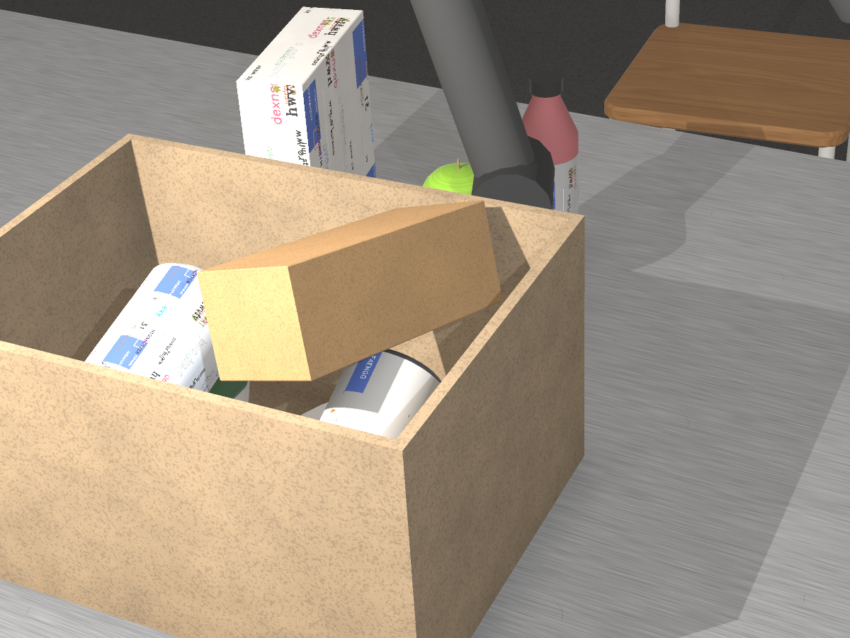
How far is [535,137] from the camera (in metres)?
1.453

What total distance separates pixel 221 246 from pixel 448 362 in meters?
0.214

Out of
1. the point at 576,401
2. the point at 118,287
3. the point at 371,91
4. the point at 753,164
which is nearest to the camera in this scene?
the point at 576,401

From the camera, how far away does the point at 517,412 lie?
3.632 feet

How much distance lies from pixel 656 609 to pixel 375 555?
243 mm

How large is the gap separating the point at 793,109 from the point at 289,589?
2018 mm

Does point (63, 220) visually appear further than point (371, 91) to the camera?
No

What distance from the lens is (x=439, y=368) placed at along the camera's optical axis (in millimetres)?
1285

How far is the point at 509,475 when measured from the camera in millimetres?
1118

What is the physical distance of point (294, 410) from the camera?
134.5 cm

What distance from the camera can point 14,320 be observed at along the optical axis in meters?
1.211

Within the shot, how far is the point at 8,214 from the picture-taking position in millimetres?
1671

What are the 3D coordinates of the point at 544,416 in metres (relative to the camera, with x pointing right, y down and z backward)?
(0.087, 0.071, -1.163)

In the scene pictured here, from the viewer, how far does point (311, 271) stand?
1.025 meters

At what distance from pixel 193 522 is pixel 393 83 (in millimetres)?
948

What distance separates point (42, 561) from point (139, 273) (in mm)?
295

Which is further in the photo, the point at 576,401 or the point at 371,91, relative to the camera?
the point at 371,91

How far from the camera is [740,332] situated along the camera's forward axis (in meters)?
1.413

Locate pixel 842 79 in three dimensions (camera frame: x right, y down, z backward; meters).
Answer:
(0.769, -0.442, -2.934)

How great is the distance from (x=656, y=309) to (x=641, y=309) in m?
0.013

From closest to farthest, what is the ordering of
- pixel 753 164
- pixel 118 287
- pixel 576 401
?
pixel 576 401
pixel 118 287
pixel 753 164

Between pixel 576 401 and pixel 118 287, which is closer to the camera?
pixel 576 401

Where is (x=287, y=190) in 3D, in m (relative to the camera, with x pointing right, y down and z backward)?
(-0.108, -0.101, -1.257)
